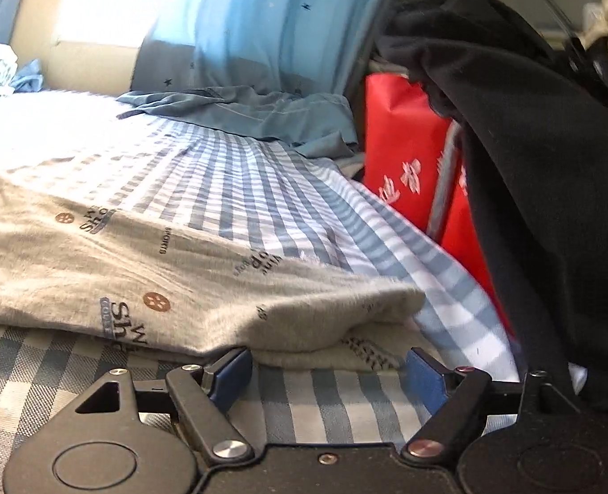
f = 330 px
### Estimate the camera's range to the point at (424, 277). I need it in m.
Depth: 0.315 m.

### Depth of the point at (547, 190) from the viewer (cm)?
Around 18.1 cm.

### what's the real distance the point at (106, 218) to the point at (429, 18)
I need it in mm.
They're about 425 mm apart.

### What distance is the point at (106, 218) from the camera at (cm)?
Maybe 21.5 cm.

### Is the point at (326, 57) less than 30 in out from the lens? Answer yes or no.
no

